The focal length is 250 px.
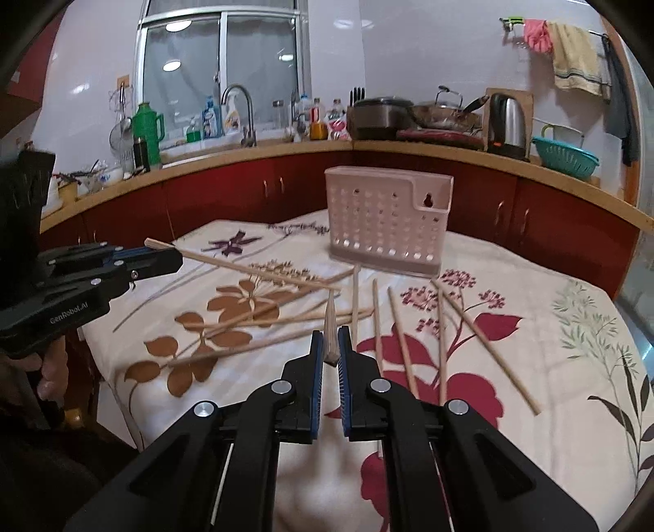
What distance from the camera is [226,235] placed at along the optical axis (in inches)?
21.77

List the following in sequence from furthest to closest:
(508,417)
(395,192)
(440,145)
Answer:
1. (440,145)
2. (395,192)
3. (508,417)

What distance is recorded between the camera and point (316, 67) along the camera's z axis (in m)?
1.21

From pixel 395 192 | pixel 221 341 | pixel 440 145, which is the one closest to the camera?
pixel 221 341

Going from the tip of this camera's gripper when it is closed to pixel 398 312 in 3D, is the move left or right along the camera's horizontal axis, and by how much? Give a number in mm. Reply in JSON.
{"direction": "right", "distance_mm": 83}

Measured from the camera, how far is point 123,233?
2.055 feet

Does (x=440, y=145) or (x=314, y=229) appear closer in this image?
(x=314, y=229)

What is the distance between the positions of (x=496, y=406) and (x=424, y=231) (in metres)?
0.24

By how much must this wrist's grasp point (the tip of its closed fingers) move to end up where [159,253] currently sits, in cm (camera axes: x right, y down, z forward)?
(-11.7, -5.2, 1.3)

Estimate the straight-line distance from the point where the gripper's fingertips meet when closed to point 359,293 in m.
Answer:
0.21

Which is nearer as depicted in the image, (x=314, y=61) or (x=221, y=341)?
(x=221, y=341)

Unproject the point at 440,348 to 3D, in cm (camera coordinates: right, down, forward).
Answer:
(11.6, 7.5, 23.5)

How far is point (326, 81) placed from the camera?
4.221 feet

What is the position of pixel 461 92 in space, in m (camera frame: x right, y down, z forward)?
(0.688, -0.949, 0.902)

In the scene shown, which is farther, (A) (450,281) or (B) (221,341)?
(A) (450,281)

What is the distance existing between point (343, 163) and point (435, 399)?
100.8cm

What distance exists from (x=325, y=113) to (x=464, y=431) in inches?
59.36

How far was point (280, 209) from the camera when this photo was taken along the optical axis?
93.7 centimetres

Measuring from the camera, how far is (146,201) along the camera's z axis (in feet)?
2.11

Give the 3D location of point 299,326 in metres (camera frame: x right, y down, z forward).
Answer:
(-0.034, 0.058, 0.283)

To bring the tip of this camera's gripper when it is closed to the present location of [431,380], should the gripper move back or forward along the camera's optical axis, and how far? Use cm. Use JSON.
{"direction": "forward", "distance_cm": 7.7}

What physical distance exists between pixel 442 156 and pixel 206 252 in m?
0.70

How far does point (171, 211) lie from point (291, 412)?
0.87 m

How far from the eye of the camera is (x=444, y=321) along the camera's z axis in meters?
0.27

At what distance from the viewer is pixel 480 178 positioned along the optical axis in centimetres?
56.4

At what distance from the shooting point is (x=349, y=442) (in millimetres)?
162

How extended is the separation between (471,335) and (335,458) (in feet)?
0.65
